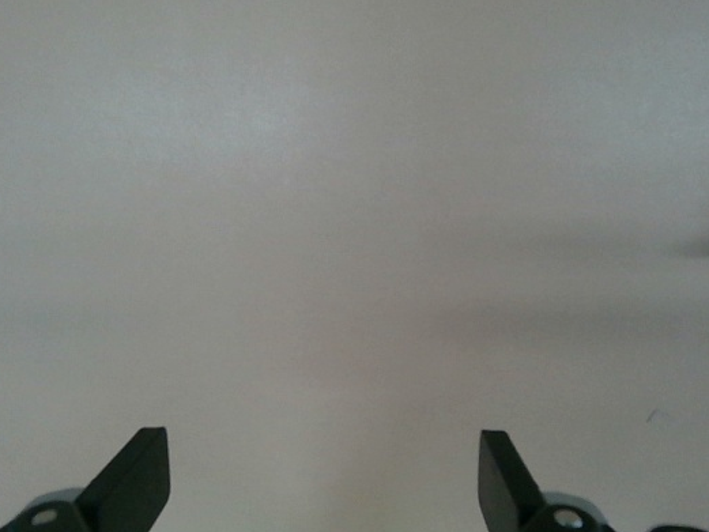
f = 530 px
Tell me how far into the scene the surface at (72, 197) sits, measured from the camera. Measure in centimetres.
60.5 centimetres

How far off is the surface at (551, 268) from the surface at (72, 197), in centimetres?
54.9 centimetres

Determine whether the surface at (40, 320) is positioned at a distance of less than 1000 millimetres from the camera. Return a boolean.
True

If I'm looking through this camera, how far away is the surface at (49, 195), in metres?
0.607 metres

